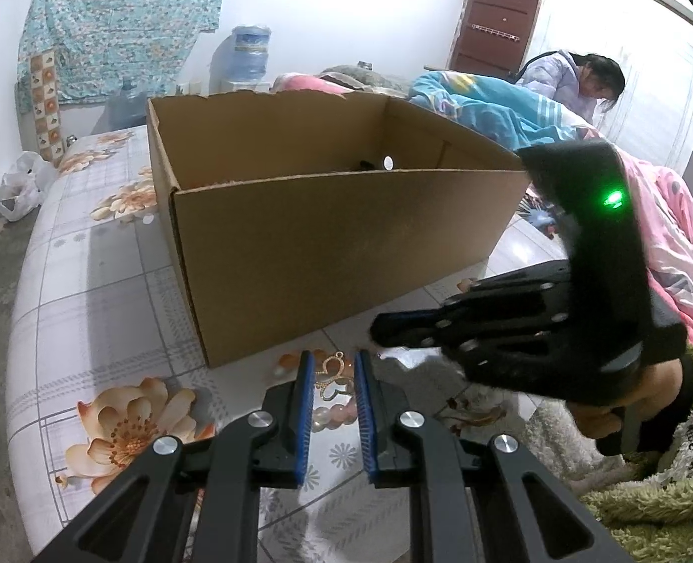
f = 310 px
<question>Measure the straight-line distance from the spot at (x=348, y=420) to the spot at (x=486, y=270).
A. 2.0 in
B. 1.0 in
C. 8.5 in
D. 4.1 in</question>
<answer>C</answer>
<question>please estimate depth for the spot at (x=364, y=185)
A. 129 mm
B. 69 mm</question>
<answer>A</answer>
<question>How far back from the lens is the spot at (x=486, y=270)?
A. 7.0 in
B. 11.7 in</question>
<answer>B</answer>
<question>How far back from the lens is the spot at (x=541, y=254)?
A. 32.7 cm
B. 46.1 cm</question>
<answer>A</answer>
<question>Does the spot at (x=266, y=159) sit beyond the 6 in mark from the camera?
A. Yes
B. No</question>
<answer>A</answer>
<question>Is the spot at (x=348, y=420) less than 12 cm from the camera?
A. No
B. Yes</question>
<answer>A</answer>
